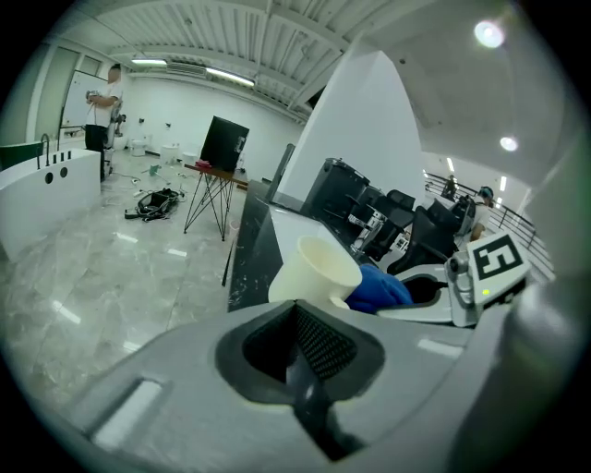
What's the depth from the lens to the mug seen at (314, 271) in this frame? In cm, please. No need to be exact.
11

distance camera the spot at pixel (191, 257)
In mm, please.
1149

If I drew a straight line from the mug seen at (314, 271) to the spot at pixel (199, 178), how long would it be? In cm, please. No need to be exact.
400

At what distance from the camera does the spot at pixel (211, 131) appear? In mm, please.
1055

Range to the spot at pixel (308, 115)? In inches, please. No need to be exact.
131

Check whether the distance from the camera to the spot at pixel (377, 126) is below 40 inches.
No.

